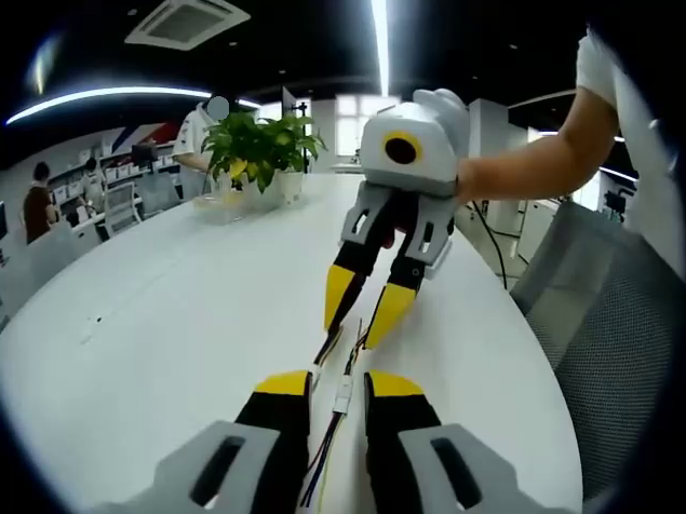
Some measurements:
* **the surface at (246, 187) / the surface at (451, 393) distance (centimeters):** 65.0
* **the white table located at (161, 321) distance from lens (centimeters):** 20.8
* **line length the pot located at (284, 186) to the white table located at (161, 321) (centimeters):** 51.0
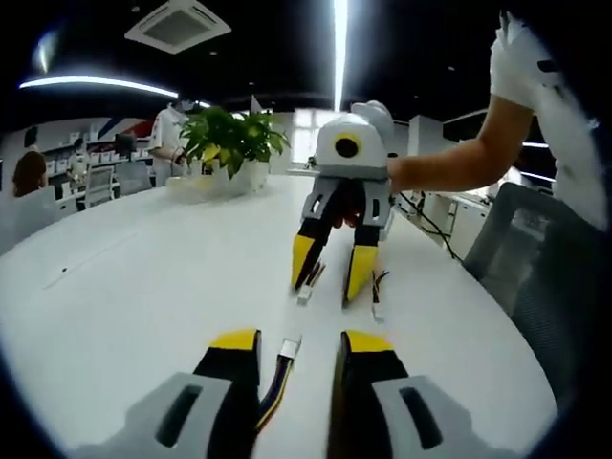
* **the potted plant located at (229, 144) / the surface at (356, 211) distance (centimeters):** 47.5
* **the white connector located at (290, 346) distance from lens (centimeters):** 11.7
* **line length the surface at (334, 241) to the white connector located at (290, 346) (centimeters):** 21.8
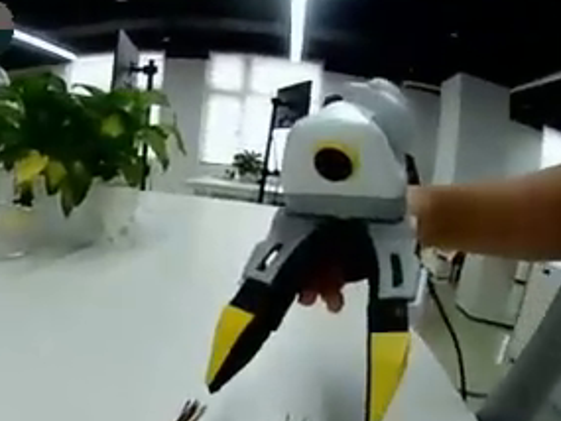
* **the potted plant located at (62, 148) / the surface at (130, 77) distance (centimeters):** 176.5
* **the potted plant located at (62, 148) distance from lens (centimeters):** 58.3
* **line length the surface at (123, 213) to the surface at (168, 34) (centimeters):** 512.6
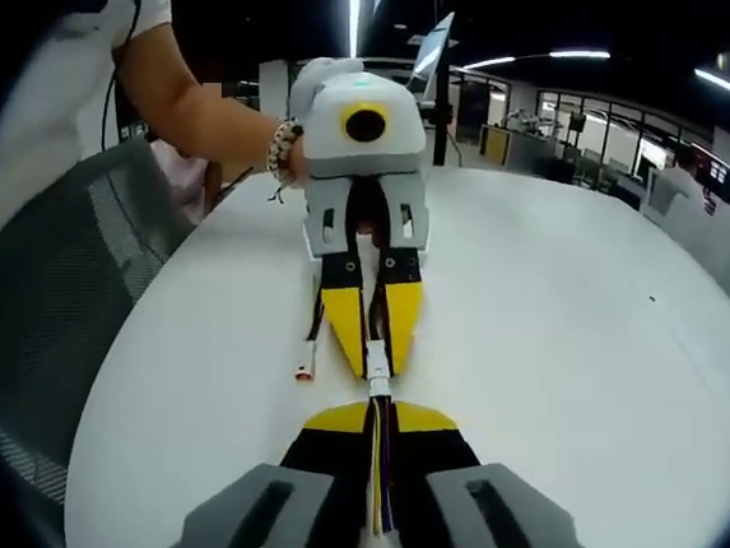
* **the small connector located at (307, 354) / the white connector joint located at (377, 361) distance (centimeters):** 4.7
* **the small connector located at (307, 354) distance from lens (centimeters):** 15.8
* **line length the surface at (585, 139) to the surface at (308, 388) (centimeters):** 601.8
